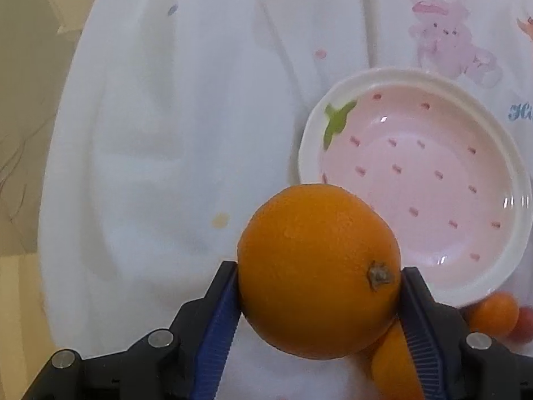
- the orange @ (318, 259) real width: 0.05 m
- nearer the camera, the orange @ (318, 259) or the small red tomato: the orange
